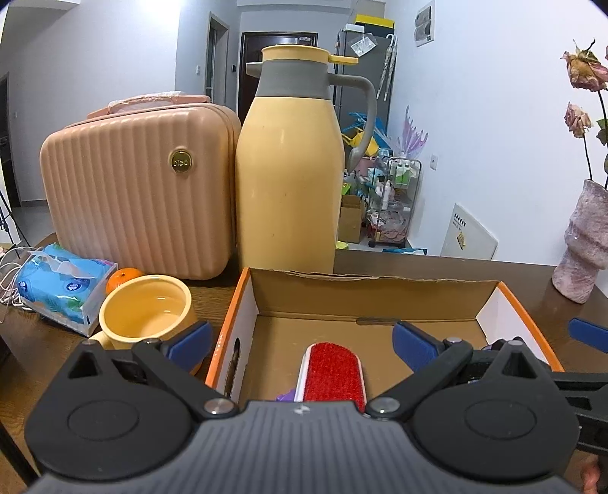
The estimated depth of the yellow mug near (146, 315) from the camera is 272 mm.
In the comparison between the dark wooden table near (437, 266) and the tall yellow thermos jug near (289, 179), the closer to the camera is the tall yellow thermos jug.
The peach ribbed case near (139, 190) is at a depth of 301 mm.
